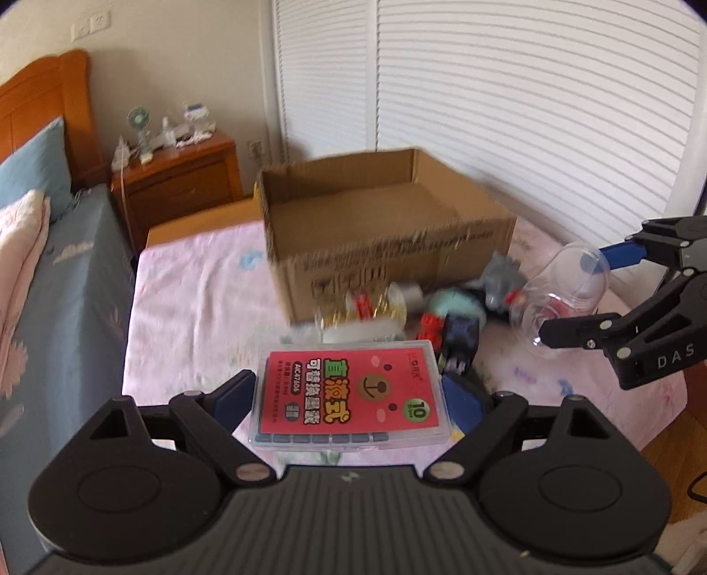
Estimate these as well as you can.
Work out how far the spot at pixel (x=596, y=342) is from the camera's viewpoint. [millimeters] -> 130mm.
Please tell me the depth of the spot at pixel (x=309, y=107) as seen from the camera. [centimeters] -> 115.7cm.
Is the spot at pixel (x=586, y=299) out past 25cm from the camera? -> No.
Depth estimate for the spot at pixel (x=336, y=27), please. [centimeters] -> 78.6cm.
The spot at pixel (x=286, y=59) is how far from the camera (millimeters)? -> 1141mm.
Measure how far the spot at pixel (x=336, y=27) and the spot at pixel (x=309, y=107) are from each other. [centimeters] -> 40.2cm.
